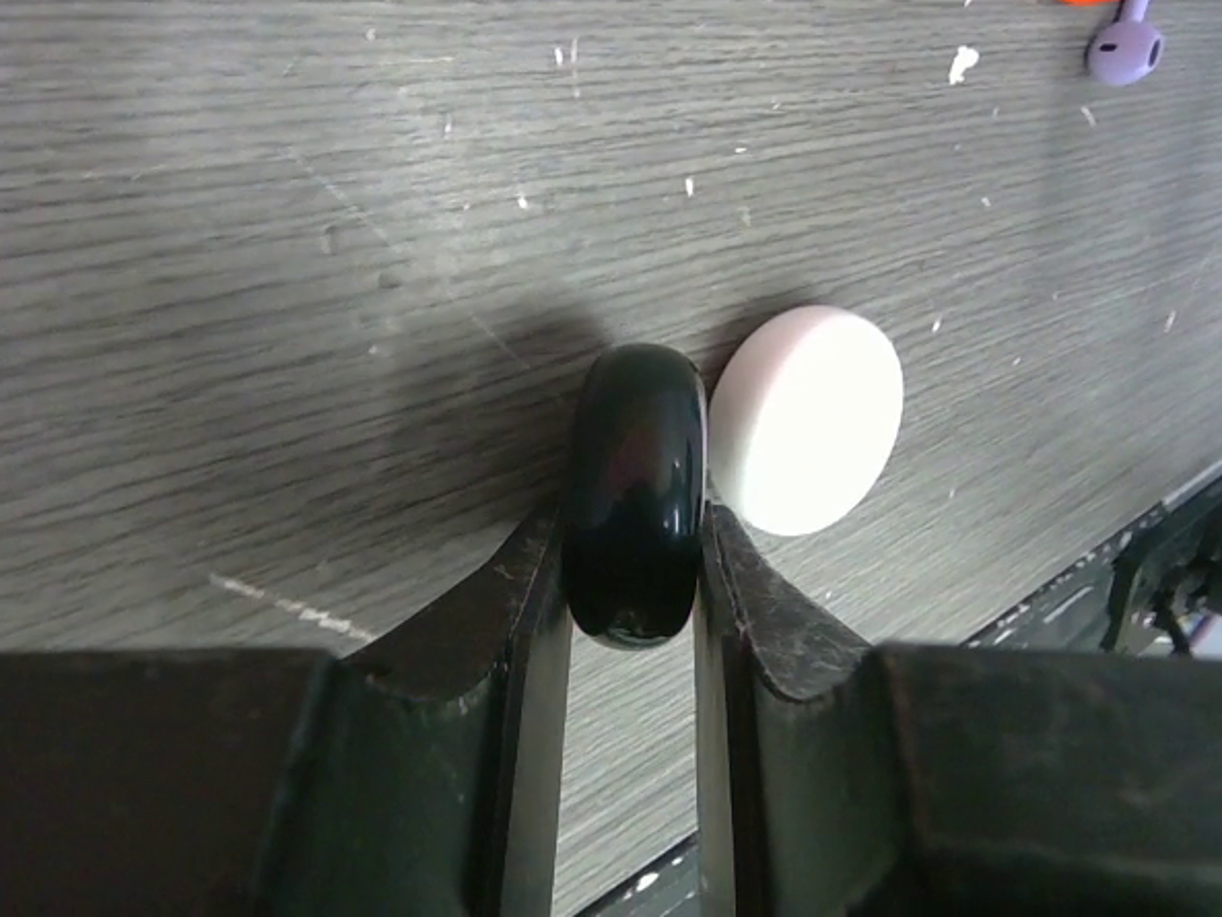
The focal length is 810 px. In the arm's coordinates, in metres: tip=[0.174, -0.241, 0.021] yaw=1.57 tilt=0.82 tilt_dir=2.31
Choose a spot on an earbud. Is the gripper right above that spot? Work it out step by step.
Earbud: pixel (1124, 52)
Spot straight below the gripper: (592, 498)
Offset right in the picture ≈ 0.154 m
Offset up in the picture ≈ 0.087 m
Picture right, in the arm's axes = (cos(yaw), sin(yaw)) = (cos(1.57), sin(1.57)) = (0.001, 1.000)
Picture up, in the arm's axes = (-sin(yaw), cos(yaw)) = (-1.000, 0.001)
Move = offset right × picture right + offset up × picture up = 0.154 × (0.001, 1.000) + 0.087 × (-1.000, 0.001) = (-0.087, 0.154) m
Goal = tip + move = (0.174, -0.241) + (-0.087, 0.154) = (0.087, -0.087) m
Distance to move = √((-0.087)² + 0.154²) = 0.177 m
Lined up (within 0.02 m)? 0.177 ≥ 0.02, so no
